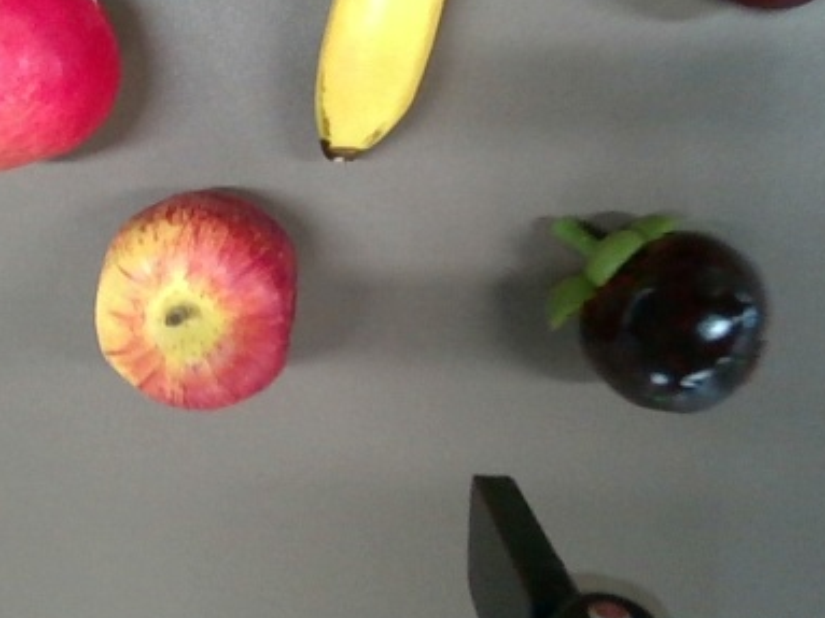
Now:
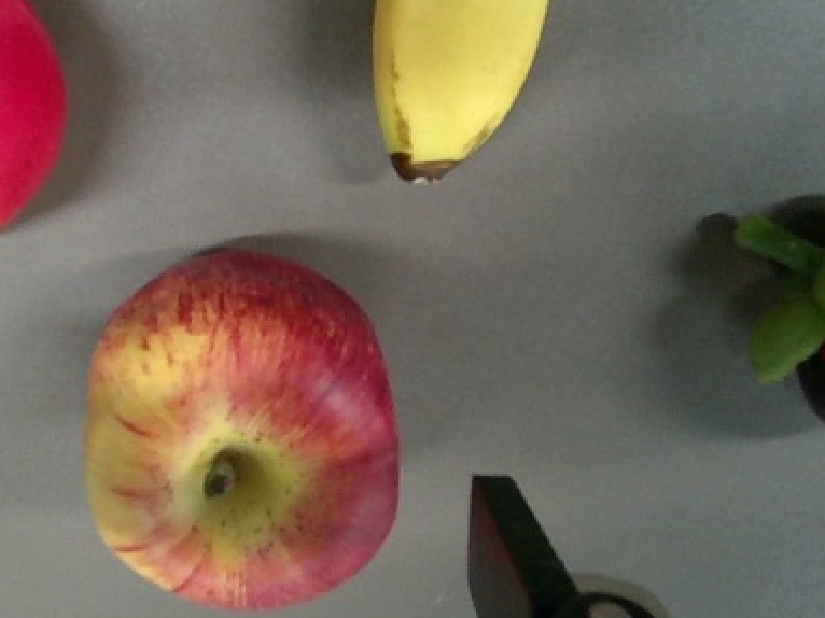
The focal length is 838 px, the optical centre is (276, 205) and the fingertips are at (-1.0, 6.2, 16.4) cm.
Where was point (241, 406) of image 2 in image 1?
[193, 272]
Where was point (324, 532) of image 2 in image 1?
[233, 360]
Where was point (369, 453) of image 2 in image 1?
[267, 313]
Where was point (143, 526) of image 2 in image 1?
[125, 338]
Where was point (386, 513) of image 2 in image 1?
[274, 355]
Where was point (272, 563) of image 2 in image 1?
[200, 375]
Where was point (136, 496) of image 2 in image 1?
[124, 318]
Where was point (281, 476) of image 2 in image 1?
[212, 321]
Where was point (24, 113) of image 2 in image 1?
[93, 80]
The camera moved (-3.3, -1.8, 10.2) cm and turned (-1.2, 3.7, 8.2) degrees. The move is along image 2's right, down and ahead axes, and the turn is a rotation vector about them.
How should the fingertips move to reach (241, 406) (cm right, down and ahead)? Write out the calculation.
Same point in image 1: (193, 272)
Lens distortion: small
Without the rotation = (193, 272) rotated by (1.2, -3.7, -8.2) degrees = (148, 270)
Shift in y = 270 − 406 = -136 px
Pixels from centre = 270 − 205 = 65 px
Depth = (focal length × move down − pixels from centre × move ahead) / shift = (838 × (-1.8) − 65 × 10.2) / (-136) = (-1508.4 − 663) / (-136) = -2171.4 / (-136) = 16.0 cm
Right of the camera = (x − centre x) × depth / focal length = (241 − 276) × 16.0 / 838 = -0.7 cm
Down from the camera = (y − centre y) × depth / focal length = (406 − 205) × 16.0 / 838 = 3.8 cm
From the fingertips = (right, down, depth) − fingertips = (-0.7, 3.8, 16.0) − (-1.0, 6.2, 16.4) = (0.3, -2.4, -0.4) cm
Between the fingers? no
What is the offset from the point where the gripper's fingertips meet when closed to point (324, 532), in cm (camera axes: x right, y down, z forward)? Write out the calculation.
Same point in image 1: (233, 360)
Lens distortion: small
Without the rotation = (233, 360) rotated by (1.2, -3.7, -8.2) degrees = (200, 351)
Shift in y = 351 − 532 = -181 px
Pixels from centre = 351 − 205 = 146 px
Depth = (focal length × move down − pixels from centre × move ahead) / shift = (838 × (-1.8) − 146 × 10.2) / (-181) = (-1508.4 − 1489.2) / (-181) = -2997.6 / (-181) = 16.6 cm
Right of the camera = (x − centre x) × depth / focal length = (324 − 276) × 16.6 / 838 = 1.0 cm
Down from the camera = (y − centre y) × depth / focal length = (532 − 205) × 16.6 / 838 = 6.5 cm
From the fingertips = (right, down, depth) − fingertips = (1.0, 6.5, 16.6) − (-1.0, 6.2, 16.4) = (2.0, 0.3, 0.2) cm
Between the fingers? yes
